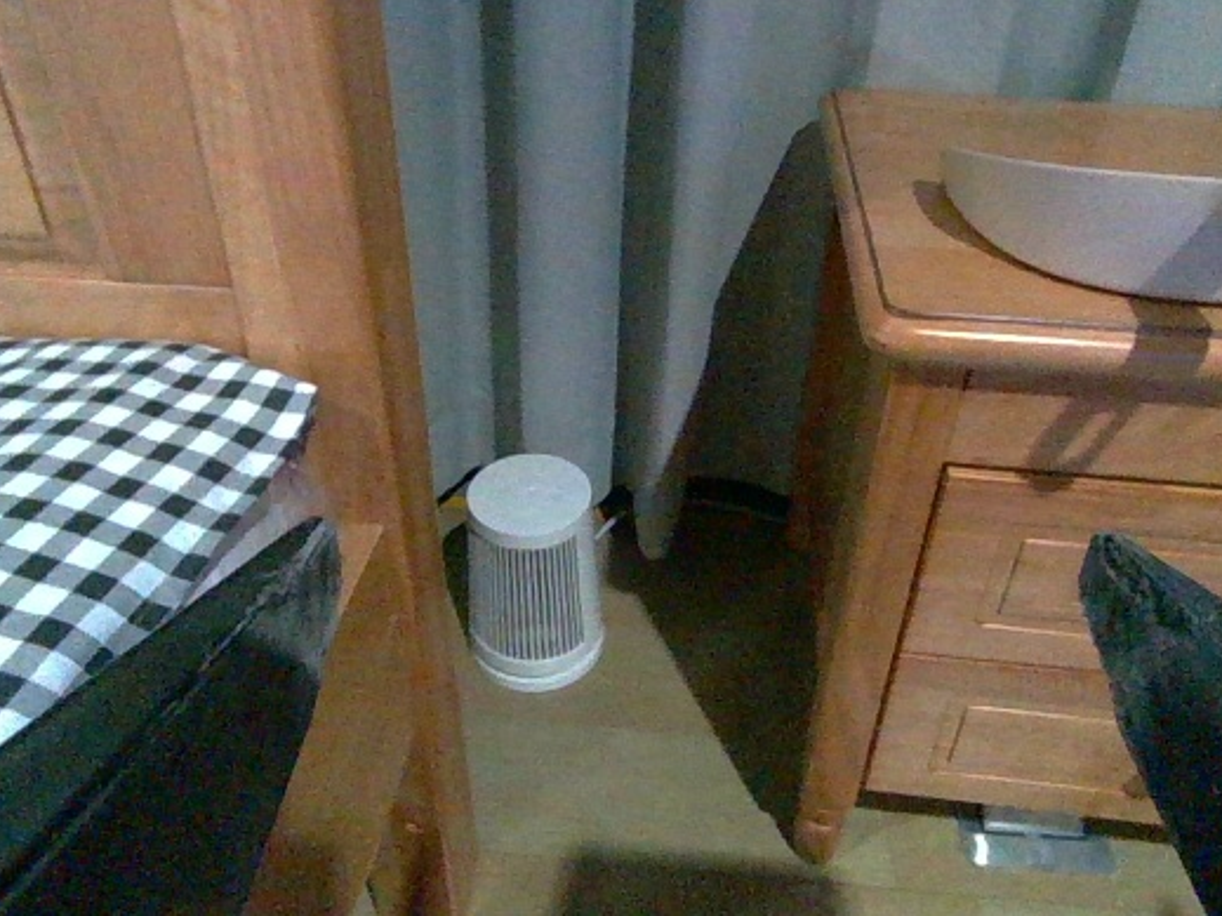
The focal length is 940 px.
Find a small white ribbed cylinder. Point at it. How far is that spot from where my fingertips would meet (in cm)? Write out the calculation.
Where the fingertips would meet: pixel (707, 562), depth ≈ 10.2 cm
Small white ribbed cylinder: pixel (528, 568), depth ≈ 81.9 cm
Forward = object depth - fingertip depth = 81.9 - 10.2 = 71.7 cm
Right of the fingertips ≈ -9.3 cm
Down from the fingertips ≈ 15.7 cm
Total distance = sqrt(forward^2 + right^2 + down^2) = sqrt(71.7^2 + (-9.3)^2 + 15.7^2) = 74.0 cm
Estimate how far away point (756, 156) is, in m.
0.835
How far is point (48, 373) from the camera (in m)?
0.370
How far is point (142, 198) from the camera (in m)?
0.384
